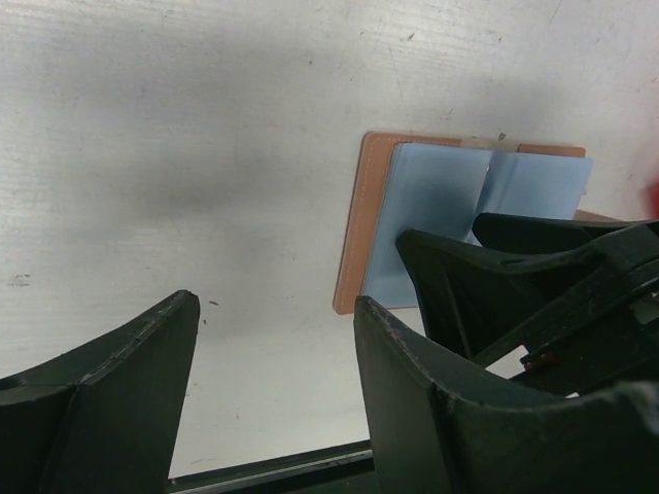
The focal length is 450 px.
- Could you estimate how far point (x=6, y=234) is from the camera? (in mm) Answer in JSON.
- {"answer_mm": 170}
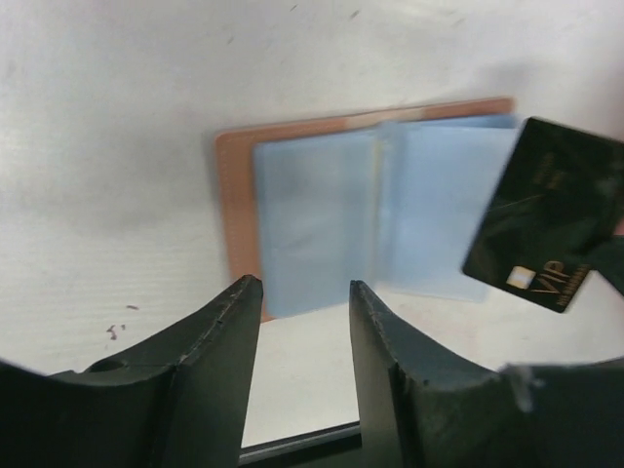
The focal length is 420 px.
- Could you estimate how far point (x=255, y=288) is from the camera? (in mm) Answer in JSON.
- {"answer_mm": 156}
